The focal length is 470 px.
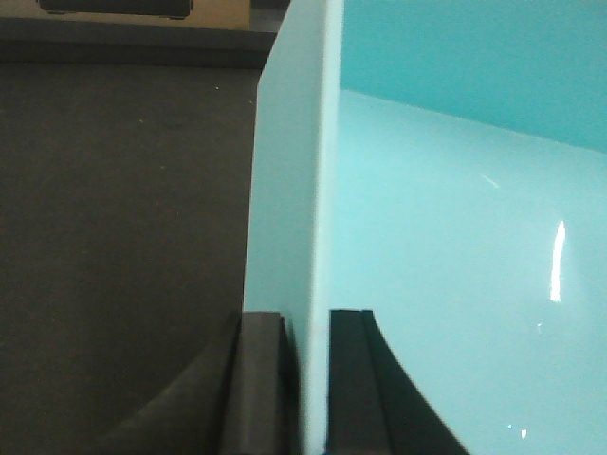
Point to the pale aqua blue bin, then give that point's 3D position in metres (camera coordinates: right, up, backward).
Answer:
(455,236), at (0.081, -0.015, -0.231)

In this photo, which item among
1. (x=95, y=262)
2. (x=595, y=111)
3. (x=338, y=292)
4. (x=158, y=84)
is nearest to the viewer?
(x=338, y=292)

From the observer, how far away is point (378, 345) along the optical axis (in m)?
0.09

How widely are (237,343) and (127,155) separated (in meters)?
0.63

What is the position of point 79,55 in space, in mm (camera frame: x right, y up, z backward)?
(-342, 244, -764)

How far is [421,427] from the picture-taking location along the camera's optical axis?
0.07 m

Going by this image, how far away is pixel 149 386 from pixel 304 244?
0.42 m

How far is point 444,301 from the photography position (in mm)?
223

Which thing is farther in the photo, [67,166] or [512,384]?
[67,166]

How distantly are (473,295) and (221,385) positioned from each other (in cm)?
17.6

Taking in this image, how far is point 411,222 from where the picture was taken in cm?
22.7

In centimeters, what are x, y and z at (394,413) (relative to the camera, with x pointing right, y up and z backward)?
(1.6, -3.2, -7.3)

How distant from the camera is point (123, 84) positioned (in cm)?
76.6

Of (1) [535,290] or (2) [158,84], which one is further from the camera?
(2) [158,84]

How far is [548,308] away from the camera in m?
0.24

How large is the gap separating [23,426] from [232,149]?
43.9cm

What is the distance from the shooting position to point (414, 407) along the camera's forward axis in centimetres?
7.5

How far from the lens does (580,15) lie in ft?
0.65
